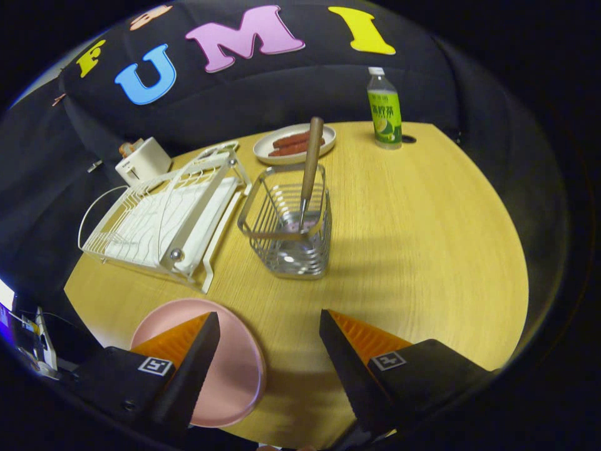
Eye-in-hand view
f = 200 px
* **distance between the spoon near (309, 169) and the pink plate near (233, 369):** 10.1 inches
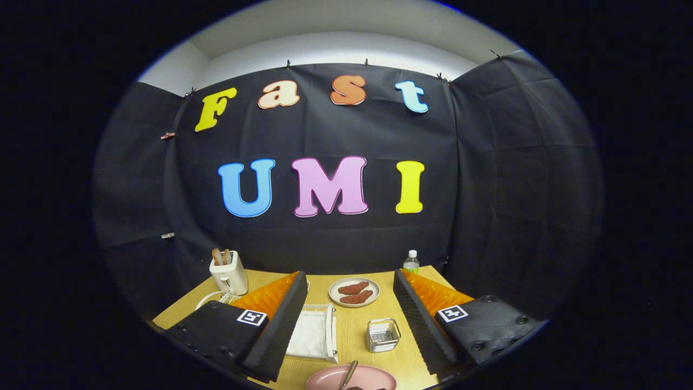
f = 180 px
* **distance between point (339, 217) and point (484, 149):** 36.1 inches
